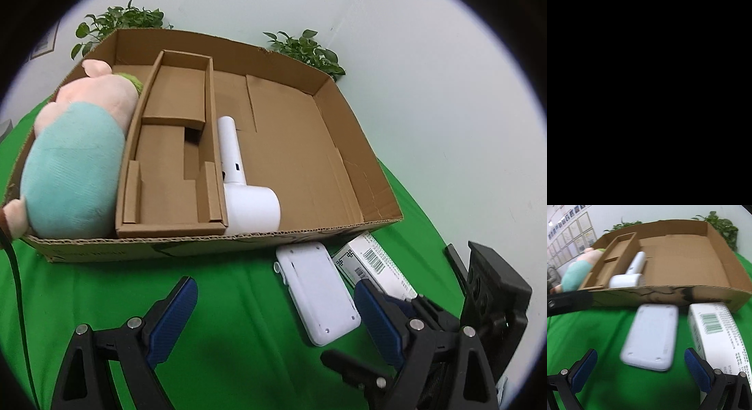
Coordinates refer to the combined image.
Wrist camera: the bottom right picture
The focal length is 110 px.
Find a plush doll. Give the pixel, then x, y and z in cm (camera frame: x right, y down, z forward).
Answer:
[576, 272], at (-17.4, -9.1, 20.5)

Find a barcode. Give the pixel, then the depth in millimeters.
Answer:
(711,323), 116 millimeters

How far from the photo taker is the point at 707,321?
11.9cm

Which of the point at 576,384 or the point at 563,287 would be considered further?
the point at 563,287

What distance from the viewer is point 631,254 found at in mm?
281

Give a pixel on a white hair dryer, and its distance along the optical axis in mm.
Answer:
[628, 276], 189 mm

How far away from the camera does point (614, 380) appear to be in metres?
0.11

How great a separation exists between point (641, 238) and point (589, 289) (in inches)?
13.62

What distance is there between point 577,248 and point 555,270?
1173 mm

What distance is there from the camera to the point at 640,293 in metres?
0.16

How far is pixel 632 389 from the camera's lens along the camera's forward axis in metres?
0.10

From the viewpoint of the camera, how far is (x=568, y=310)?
2.76 inches

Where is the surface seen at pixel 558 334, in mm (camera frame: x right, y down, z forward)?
(-240, 66, 195)

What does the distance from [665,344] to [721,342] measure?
2.70 inches

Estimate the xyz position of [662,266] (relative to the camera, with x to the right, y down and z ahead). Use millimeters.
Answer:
(35, -107, 259)

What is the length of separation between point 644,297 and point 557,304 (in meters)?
0.13

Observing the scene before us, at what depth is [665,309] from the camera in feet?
0.54

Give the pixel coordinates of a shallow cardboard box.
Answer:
(731, 271)

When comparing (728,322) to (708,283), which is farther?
(708,283)

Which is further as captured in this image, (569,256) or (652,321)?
(569,256)

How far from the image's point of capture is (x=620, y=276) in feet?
0.63
